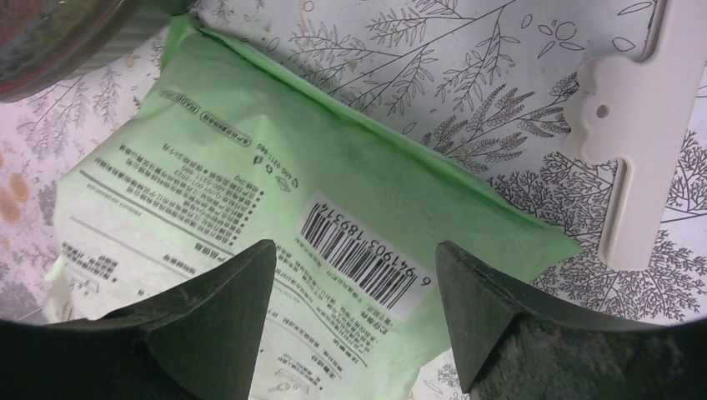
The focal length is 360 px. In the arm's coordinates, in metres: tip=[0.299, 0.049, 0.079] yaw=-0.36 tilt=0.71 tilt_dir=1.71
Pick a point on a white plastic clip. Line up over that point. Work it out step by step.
White plastic clip: pixel (629, 107)
Going straight down, the gripper lands at: (376, 229)
Gap right in the image ≈ 0.099 m
Gap up in the image ≈ 0.057 m
Image right, in the arm's axes = (cos(yaw), sin(yaw)) = (cos(-0.36), sin(-0.36)) = (0.936, -0.352)
Image up, in the arm's axes = (-sin(yaw), cos(yaw)) = (0.352, 0.936)
Move = gap right × image right + gap up × image up = 0.099 × (0.936, -0.352) + 0.057 × (0.352, 0.936) = (0.113, 0.019) m
New position = tip + move = (0.299, 0.049) + (0.113, 0.019) = (0.412, 0.068) m
Length of the move = √(0.113² + 0.019²) = 0.115 m
Lined up to begin with (within 0.02 m)? 0.115 ≥ 0.02, so no
